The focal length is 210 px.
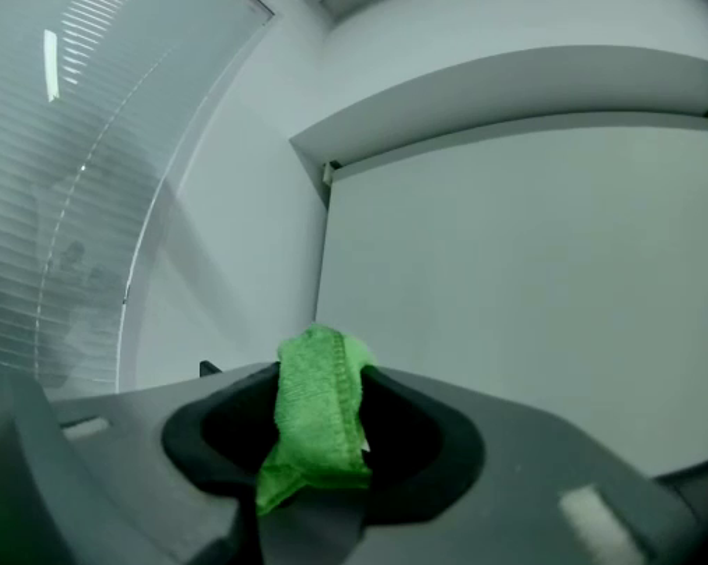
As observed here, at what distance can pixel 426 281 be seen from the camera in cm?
43.8

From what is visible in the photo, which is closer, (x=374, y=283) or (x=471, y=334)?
(x=471, y=334)

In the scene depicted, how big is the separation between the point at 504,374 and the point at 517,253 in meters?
0.22

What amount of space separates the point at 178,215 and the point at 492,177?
65.2cm

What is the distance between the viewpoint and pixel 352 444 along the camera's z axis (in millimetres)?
74

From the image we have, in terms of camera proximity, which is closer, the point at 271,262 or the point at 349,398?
the point at 349,398

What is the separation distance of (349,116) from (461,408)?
0.62 m

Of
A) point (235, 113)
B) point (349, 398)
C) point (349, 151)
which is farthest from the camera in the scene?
point (349, 151)

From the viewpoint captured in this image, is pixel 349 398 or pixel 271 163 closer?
pixel 349 398

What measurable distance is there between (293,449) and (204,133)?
21.49 inches

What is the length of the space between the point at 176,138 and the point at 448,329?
69.3 cm

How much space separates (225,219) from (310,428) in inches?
17.86

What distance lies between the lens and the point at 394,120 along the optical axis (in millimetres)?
464

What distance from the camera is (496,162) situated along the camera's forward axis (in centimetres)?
39.4

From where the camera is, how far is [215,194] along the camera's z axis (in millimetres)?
365

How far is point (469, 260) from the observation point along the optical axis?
0.40 m

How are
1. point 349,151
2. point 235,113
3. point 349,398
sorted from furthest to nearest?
1. point 349,151
2. point 235,113
3. point 349,398

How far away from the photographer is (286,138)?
0.53 meters

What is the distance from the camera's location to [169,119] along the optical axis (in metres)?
0.27

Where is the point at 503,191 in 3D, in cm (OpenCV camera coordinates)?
(32.1, -18.1, 38.2)

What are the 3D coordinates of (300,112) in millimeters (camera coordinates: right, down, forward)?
(-165, -574, 564)

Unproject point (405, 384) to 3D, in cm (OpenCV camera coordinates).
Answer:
(2.0, 3.9, 7.8)

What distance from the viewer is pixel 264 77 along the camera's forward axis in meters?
0.43
